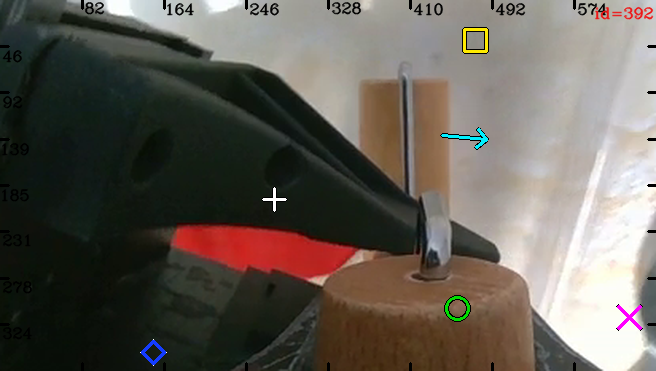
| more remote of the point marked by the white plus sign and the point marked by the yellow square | The point marked by the yellow square. |
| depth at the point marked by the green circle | 8.1 cm. |
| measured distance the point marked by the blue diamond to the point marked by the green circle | 7.2 cm. |
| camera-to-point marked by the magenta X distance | 27.3 cm. |
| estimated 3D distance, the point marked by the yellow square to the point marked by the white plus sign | 17.7 cm. |
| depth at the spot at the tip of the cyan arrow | 27.8 cm. |
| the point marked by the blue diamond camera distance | 13.4 cm. |
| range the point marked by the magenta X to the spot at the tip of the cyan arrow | 9.7 cm. |
